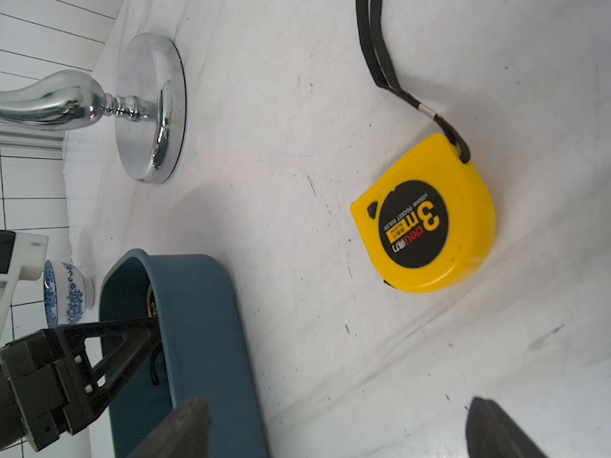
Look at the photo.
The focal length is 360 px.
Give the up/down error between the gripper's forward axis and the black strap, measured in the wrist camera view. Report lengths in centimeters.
9.5 cm up
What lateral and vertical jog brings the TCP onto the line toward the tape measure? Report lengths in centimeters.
3.5 cm right and 2.1 cm up
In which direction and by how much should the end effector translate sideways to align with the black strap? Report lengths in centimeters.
1.4 cm right
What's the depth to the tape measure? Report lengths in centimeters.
15.0 cm
